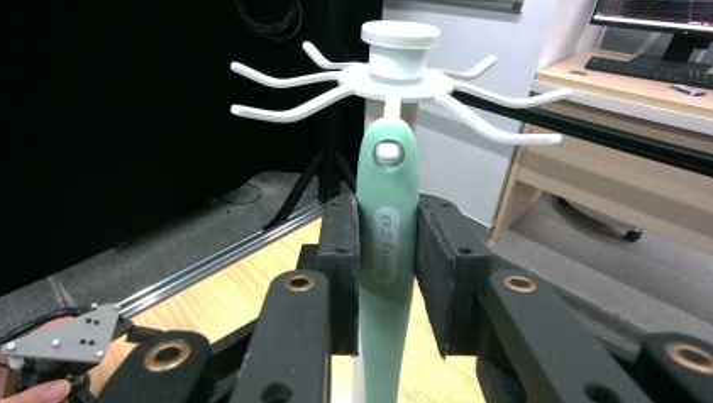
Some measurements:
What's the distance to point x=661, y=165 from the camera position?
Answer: 1.128 metres.
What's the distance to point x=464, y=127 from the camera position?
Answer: 1.499 metres.
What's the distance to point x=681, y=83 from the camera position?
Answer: 1.142 metres.
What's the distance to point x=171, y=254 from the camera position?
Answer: 1.504 metres.
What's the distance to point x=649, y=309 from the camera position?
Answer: 1.343 metres.
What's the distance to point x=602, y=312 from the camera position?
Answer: 1.326 metres.
